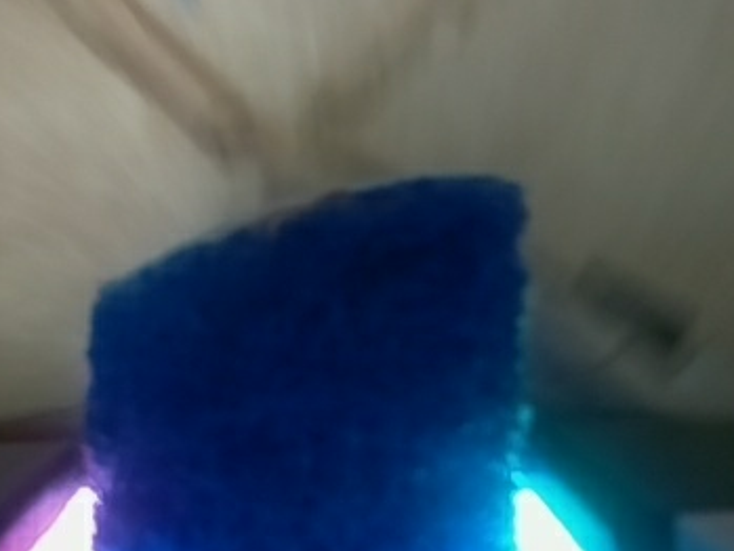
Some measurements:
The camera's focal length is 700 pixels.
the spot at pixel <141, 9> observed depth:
0.083m
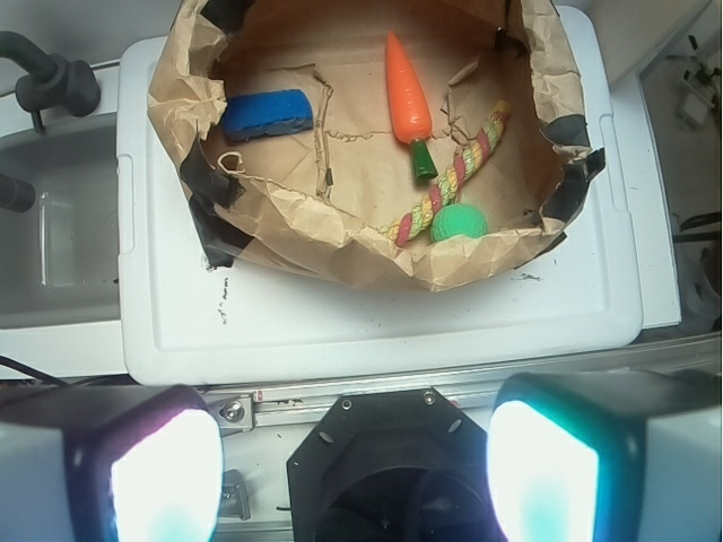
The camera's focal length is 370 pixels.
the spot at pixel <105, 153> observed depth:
0.337m
